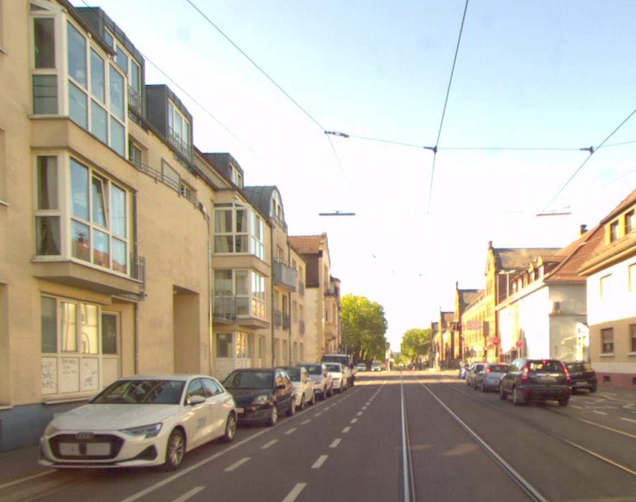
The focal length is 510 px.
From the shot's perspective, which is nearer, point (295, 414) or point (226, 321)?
point (295, 414)

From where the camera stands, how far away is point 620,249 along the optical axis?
23.7 meters

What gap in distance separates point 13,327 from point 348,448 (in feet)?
21.1

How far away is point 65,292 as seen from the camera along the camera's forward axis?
11.6 meters

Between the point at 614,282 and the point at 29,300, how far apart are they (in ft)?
83.6

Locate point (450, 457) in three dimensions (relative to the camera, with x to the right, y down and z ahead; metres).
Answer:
(2.29, 3.50, 8.02)

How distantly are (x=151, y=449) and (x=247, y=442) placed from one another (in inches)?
164

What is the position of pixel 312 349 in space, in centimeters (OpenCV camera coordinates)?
(-28, 870, 4455)

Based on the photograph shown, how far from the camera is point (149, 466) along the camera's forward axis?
6.94 metres

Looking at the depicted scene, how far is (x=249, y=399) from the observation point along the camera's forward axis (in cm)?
1236

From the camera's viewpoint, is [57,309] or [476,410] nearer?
[57,309]

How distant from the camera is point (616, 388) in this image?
23559 millimetres

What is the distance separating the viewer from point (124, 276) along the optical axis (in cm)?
1287

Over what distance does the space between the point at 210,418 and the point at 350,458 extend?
2.59 m

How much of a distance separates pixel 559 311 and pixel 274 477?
34968 mm

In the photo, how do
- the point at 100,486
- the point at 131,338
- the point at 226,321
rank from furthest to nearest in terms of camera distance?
the point at 226,321 → the point at 131,338 → the point at 100,486

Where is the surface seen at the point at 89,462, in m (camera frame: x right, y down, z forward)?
(-2.95, 2.78, 6.75)

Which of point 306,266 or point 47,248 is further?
point 306,266

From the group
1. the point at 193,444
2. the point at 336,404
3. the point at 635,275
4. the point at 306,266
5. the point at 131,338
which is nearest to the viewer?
the point at 193,444

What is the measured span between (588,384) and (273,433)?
16.6m

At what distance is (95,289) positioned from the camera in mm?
11460

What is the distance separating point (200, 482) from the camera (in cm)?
726

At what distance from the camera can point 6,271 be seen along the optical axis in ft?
33.4
